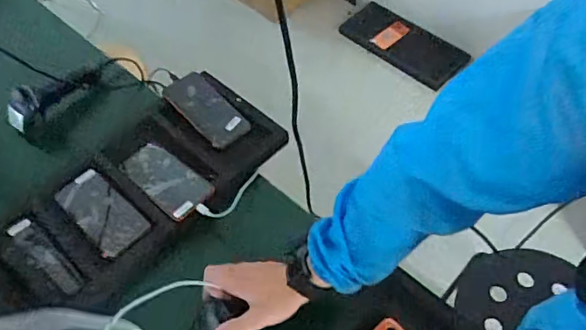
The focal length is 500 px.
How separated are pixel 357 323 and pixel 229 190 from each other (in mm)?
280

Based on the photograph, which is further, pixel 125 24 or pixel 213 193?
pixel 125 24

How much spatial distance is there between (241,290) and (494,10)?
1.497 metres

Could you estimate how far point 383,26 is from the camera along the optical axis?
1.913m

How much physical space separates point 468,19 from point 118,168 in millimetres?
1400

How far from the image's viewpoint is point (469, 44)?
6.058ft

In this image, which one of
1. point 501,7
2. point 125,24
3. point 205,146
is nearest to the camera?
point 205,146

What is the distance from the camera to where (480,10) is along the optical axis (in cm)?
171.3

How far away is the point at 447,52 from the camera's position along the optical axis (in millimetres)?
1835

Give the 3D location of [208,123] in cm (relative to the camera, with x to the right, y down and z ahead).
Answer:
(-14.4, -7.1, 86.1)

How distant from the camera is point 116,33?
2237 millimetres

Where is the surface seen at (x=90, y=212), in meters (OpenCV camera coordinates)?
(-0.307, 0.071, 0.776)

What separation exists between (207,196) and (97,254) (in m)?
0.175

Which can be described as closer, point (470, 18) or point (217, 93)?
point (217, 93)

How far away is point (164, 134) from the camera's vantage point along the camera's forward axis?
838mm

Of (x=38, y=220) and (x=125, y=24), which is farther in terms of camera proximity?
(x=125, y=24)

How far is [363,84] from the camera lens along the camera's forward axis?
73.46 inches

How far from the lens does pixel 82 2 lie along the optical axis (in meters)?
2.141

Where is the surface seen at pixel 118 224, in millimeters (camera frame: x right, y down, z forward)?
(-260, 89, 763)

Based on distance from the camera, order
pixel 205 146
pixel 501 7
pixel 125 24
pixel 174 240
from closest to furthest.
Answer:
pixel 174 240, pixel 205 146, pixel 501 7, pixel 125 24

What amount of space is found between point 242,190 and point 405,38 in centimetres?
129.2

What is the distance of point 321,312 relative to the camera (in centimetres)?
64.7

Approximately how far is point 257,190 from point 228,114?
0.159 meters
